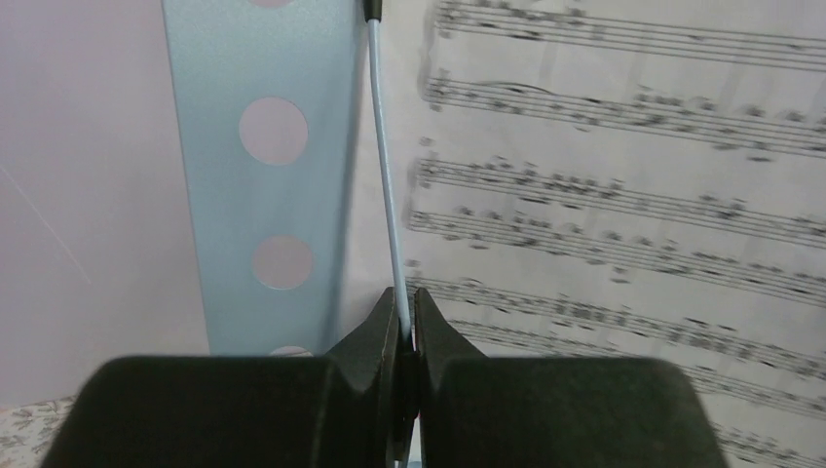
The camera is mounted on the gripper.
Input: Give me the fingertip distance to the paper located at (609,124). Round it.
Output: 8 centimeters
